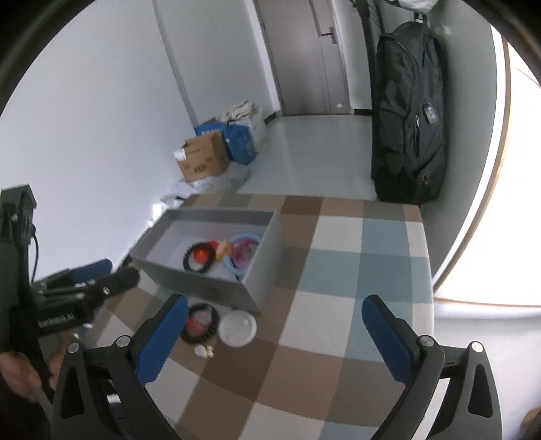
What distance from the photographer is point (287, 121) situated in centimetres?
213.8

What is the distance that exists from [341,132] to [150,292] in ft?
6.120

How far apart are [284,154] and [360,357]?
1507 mm

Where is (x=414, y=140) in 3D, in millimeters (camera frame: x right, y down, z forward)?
(266, -182, 307)

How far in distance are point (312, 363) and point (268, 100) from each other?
258.9 cm

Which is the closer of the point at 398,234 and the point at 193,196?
the point at 398,234

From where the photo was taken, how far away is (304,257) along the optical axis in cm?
25.3

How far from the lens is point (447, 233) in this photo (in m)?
0.318

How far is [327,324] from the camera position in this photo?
187mm

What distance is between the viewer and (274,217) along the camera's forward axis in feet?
0.728

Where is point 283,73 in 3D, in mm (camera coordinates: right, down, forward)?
(86, -1883, 1894)

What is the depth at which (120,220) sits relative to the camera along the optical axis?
0.876 metres

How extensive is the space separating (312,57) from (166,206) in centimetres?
213.1

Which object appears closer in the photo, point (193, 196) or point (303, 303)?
point (303, 303)

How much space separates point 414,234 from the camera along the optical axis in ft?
0.764

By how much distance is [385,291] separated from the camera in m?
0.193

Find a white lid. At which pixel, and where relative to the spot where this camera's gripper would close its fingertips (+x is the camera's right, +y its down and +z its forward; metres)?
[237,328], offset (-0.041, 0.060, 0.070)

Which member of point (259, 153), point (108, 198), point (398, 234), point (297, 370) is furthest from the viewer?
point (259, 153)
